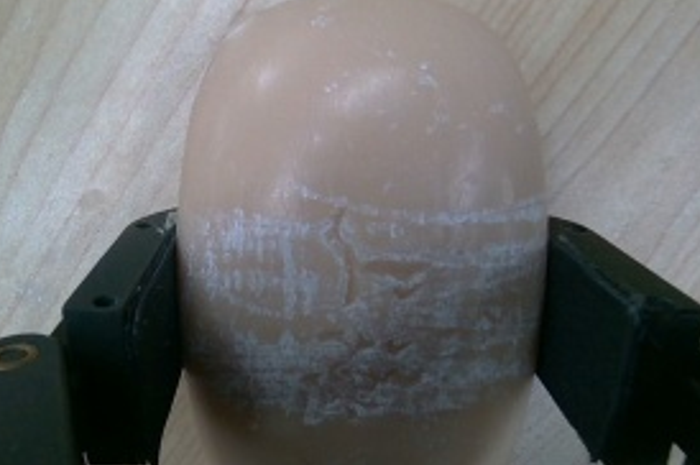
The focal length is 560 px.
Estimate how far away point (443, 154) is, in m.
0.07
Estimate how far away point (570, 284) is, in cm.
7.5
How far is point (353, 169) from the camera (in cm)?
6.6
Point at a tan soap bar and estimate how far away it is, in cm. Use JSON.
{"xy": [361, 185], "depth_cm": 6.6}
